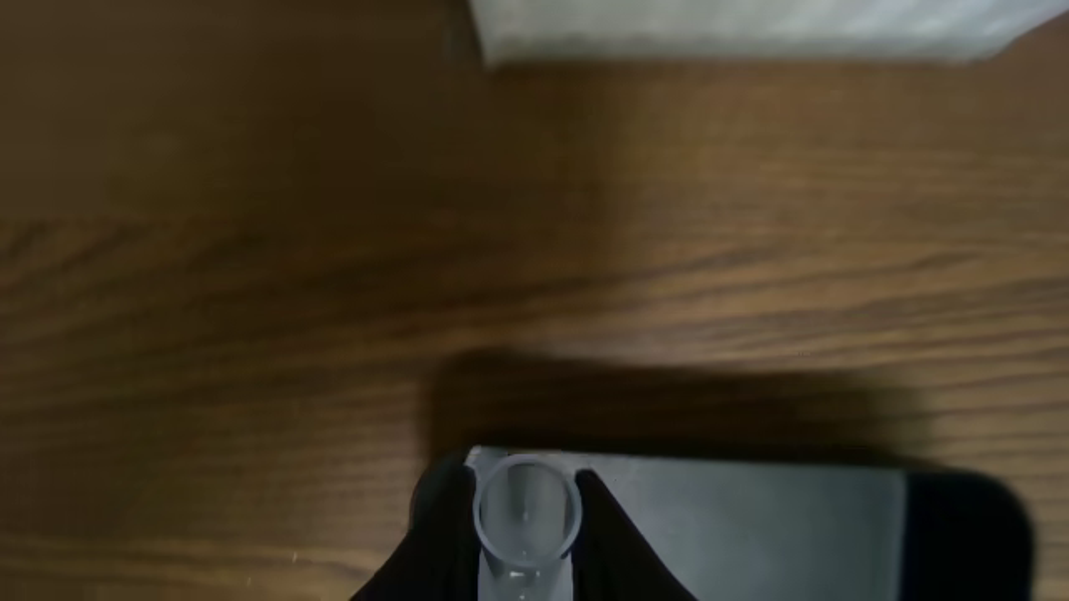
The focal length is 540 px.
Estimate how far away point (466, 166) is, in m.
0.202
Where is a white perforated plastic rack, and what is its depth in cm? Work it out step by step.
Position in the image: (531, 30)
Edges: (480, 32), (1024, 32)
Size in the image = 1024 - 480 = 544 px
Physical size ≈ 17.8 cm
Distance = focal length * physical size / size in the image = 540 * 17.8 / 544 = 17.7 cm
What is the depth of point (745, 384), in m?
0.201
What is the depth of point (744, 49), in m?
0.193
